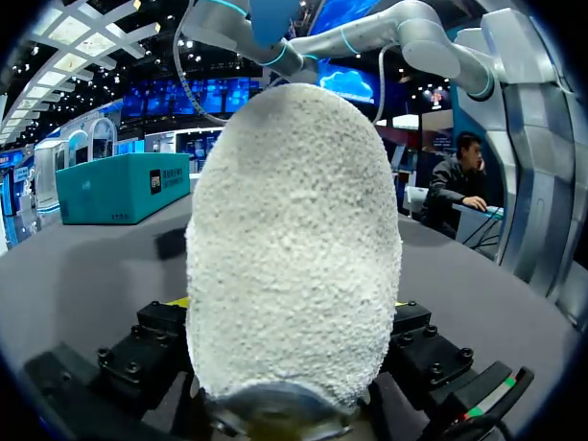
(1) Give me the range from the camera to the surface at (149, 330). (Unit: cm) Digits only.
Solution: 5.5
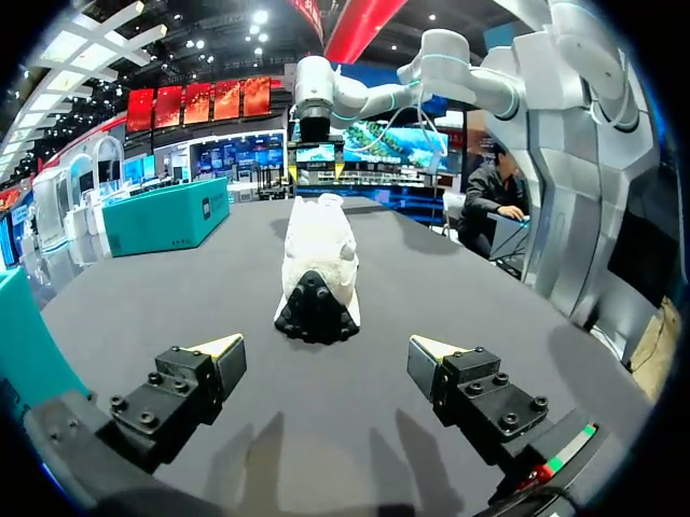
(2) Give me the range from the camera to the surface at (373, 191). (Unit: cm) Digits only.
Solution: 265.0
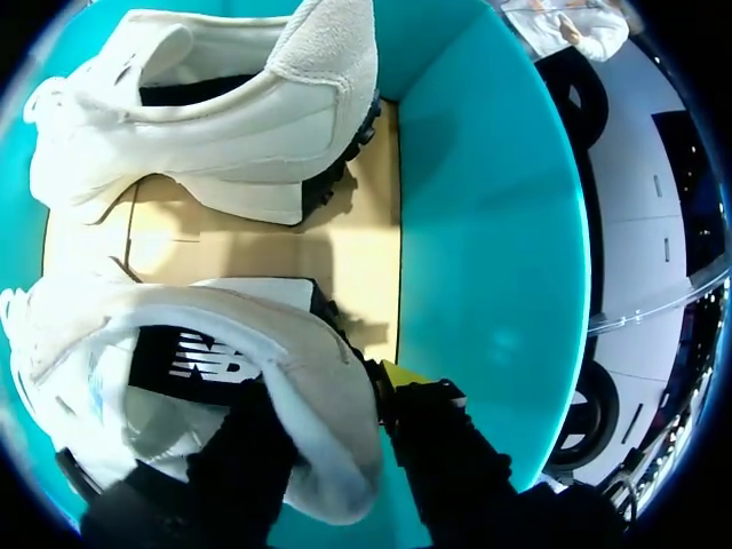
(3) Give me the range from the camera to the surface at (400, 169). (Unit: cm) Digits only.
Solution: 18.1
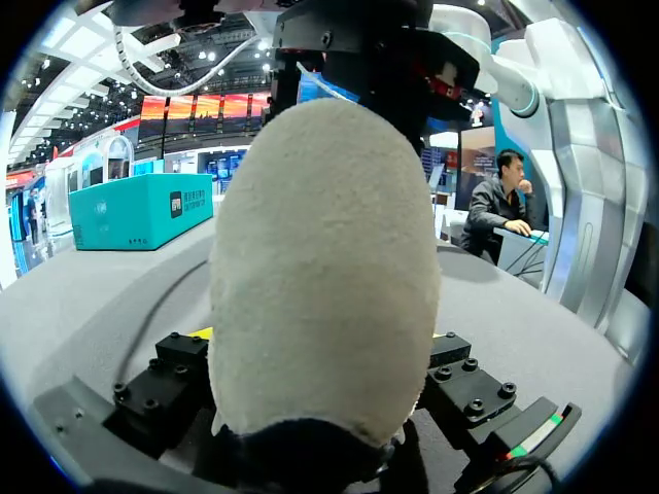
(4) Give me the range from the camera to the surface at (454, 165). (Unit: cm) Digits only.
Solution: 396.7
